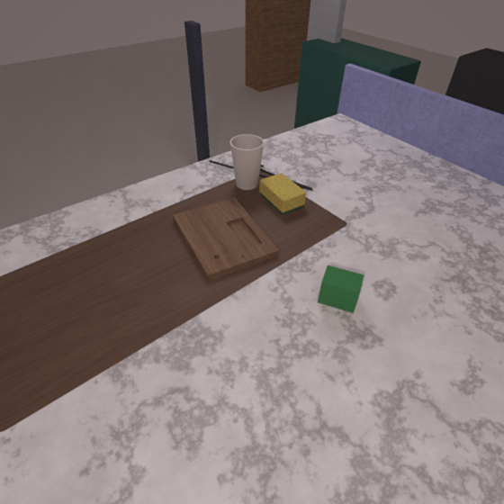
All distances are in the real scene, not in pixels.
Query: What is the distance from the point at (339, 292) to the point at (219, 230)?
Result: 10.5 inches.
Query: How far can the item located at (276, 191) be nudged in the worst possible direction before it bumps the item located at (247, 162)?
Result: 0.8 inches.
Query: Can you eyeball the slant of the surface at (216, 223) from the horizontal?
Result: 0°.
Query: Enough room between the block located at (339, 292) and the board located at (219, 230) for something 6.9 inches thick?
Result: No.
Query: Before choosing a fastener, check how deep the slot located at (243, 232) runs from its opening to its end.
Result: 0.3 inches.
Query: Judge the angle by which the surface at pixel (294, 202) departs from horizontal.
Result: 90°.
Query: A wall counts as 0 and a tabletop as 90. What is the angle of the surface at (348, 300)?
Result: 0°.
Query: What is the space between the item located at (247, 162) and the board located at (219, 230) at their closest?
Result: 2.1 inches.
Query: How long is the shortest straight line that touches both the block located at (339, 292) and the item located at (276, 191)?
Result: 8.0 inches.
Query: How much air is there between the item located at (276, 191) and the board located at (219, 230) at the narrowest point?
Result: 2.5 inches.
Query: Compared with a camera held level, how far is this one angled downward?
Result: 43°.
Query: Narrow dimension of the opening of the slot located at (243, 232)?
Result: 1.4 inches.
